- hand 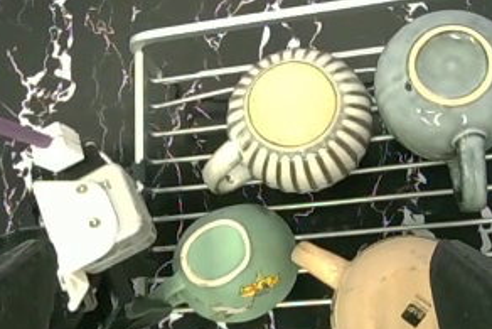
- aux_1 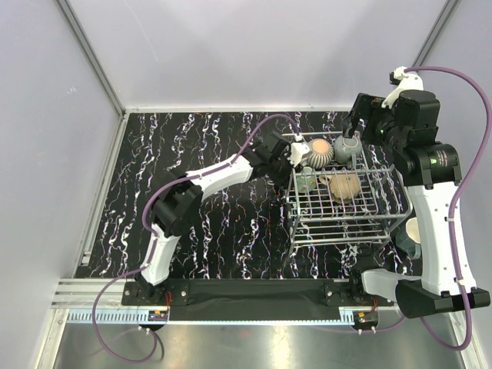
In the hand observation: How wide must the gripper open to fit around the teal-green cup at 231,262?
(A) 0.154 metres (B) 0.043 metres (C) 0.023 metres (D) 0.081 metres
(D) 0.081 metres
